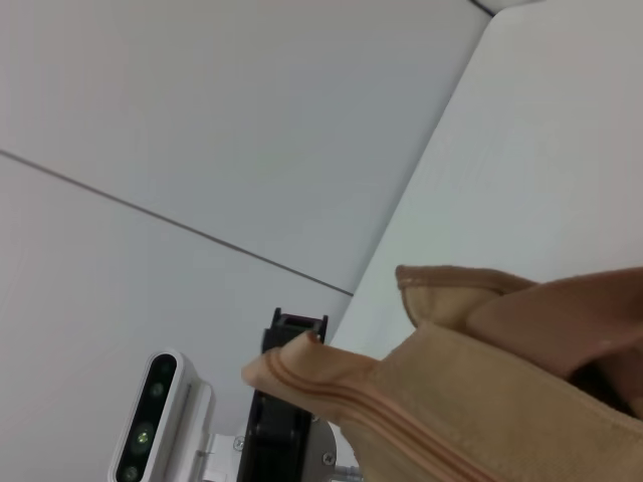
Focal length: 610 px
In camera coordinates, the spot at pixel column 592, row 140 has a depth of 20.7 in.
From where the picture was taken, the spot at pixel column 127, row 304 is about 28.2 in away.
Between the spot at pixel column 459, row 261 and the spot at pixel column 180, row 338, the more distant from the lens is the spot at pixel column 180, row 338.
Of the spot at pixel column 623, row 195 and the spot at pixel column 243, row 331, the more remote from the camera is the spot at pixel column 243, row 331.
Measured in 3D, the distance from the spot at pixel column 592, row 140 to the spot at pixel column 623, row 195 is 2.9 in.
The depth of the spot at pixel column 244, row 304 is 30.0 in.
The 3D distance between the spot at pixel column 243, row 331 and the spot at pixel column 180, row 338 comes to 3.1 in.
